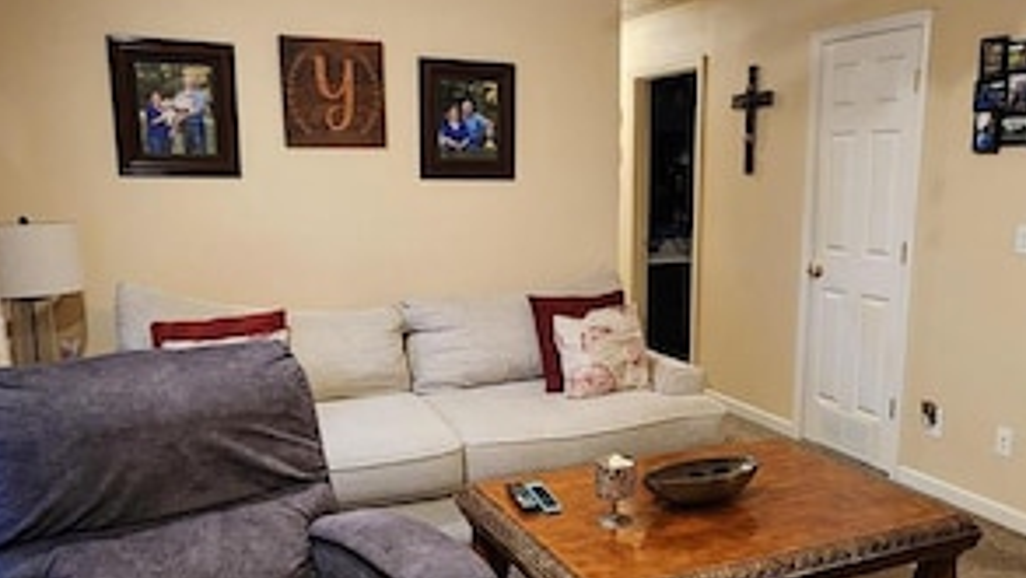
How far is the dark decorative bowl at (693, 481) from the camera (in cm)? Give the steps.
Edge pixels: (643, 484), (757, 471)
True size ~ 29.4 cm
Size in pixels = sqrt((757 - 643)**2 + (484 - 471)**2) = 115 px
Focal length ~ 900 px
Depth = focal length * true size / size in pixels = 900 * 29.4 / 115 = 230.1 cm
